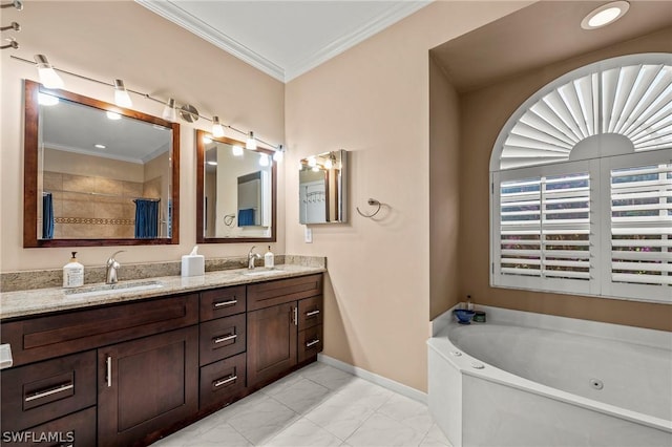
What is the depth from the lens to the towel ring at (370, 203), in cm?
227.5
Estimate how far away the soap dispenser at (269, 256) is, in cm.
261.3
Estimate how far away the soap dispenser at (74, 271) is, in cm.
163.6
